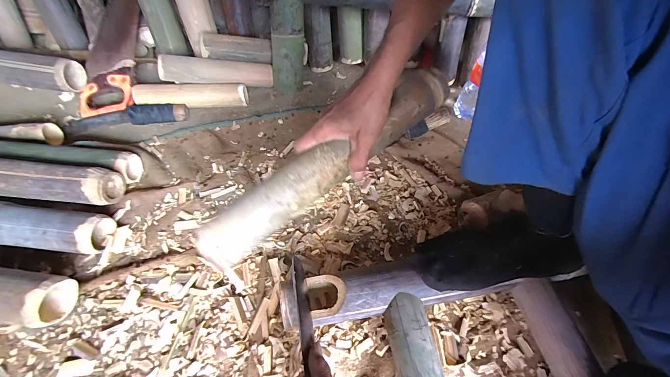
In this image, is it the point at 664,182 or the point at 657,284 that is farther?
the point at 657,284

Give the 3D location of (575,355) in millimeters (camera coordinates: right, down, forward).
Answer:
(322, 224, 385)

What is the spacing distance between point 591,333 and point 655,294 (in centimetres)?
24.9

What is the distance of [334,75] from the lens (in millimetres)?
799

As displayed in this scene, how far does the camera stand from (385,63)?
0.35m

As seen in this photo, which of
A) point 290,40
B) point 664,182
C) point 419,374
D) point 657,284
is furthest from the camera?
point 290,40

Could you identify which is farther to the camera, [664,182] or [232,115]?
[232,115]

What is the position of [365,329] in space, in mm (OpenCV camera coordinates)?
(48, 223, 453)

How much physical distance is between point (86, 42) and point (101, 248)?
609 millimetres

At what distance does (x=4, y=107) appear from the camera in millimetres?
664

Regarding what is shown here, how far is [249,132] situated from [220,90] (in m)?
0.13

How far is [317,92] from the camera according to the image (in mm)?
762

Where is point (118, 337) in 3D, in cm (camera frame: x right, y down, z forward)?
(-33.3, 22.9, 44.1)

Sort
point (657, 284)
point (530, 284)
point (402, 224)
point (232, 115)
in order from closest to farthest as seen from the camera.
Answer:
point (657, 284) → point (530, 284) → point (402, 224) → point (232, 115)

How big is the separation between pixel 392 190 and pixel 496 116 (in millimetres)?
344

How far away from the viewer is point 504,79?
0.25 metres

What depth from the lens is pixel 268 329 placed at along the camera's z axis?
1.473 ft

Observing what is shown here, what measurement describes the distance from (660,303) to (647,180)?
0.13 meters

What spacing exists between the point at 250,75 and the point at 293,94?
11.1 cm

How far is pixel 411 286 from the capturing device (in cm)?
42.9

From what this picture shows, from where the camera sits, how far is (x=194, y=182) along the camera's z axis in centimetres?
59.5

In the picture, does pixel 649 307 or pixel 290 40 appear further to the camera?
pixel 290 40

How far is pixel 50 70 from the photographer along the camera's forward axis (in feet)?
1.97
